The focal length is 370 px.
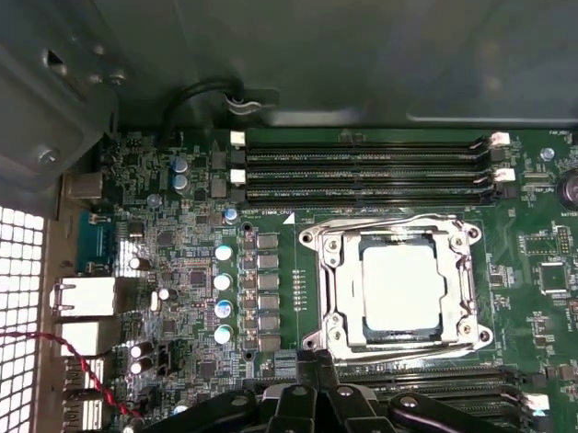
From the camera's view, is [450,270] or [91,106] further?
[450,270]

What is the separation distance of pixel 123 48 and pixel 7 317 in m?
0.108

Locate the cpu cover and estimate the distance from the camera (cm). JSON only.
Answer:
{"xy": [337, 290], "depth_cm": 18.9}

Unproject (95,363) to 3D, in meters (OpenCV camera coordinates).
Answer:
(-0.089, 0.068, 0.165)

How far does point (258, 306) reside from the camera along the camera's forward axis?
0.606ft

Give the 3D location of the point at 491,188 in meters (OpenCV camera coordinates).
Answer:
(0.112, -0.016, 0.202)

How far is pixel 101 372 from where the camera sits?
16.5 cm

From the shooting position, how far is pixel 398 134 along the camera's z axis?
0.695ft

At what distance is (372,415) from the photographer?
0.093 meters

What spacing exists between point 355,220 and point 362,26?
0.099 meters

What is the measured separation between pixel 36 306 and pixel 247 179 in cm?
11.0

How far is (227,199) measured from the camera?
0.198m

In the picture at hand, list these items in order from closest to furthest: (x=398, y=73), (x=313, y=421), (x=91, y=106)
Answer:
(x=313, y=421)
(x=91, y=106)
(x=398, y=73)

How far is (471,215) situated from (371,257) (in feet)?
0.219

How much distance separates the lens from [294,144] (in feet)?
0.667

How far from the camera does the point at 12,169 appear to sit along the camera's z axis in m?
0.124

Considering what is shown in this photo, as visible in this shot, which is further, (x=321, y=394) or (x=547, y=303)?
(x=547, y=303)

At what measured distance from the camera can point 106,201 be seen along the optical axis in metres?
0.178
